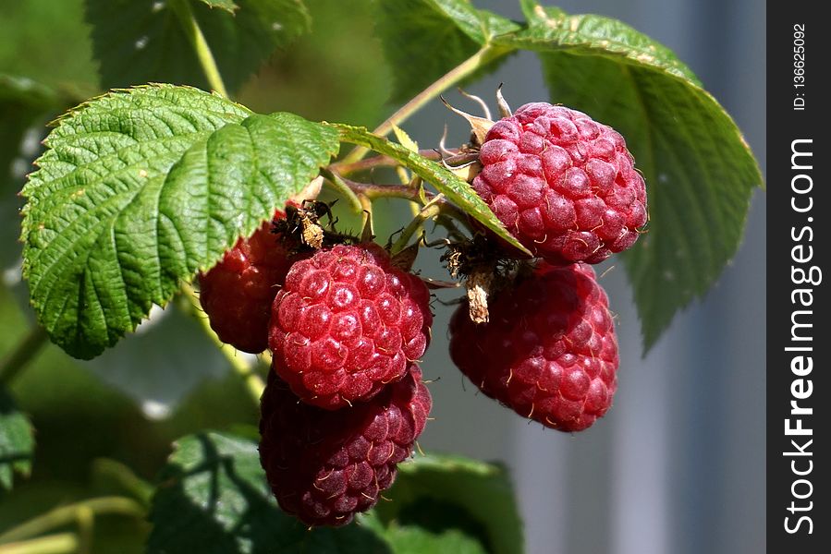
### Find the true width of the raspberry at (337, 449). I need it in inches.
My estimate is 0.8 in.

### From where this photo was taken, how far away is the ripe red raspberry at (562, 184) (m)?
Its depth is about 0.164 m.

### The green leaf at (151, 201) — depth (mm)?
Approximately 152 mm.

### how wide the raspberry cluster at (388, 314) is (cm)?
About 5.2 cm.

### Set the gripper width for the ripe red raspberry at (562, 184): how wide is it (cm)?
Just about 2.1 cm.

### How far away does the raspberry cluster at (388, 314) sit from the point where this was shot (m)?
I'd estimate 0.162 m.

